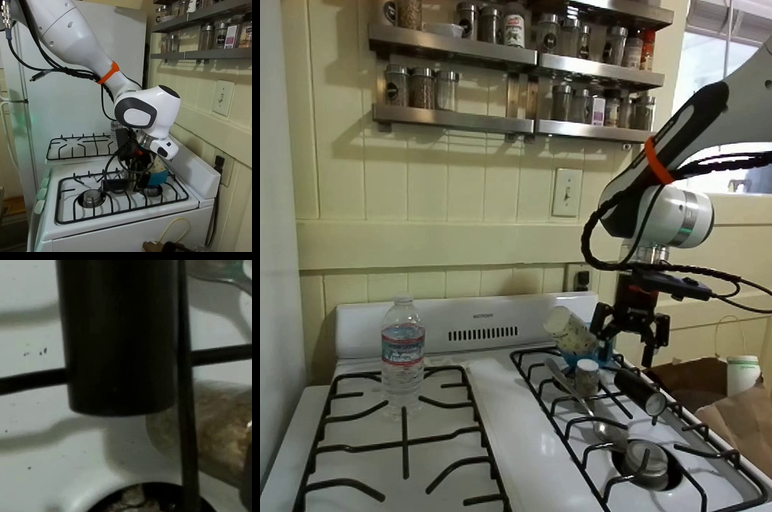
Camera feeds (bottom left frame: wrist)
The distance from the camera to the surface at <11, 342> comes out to 8.8 inches.
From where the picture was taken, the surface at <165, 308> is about 6.4 inches away.
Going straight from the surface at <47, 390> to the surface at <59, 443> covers 1.1 inches.
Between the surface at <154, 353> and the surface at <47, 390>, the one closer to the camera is the surface at <154, 353>.
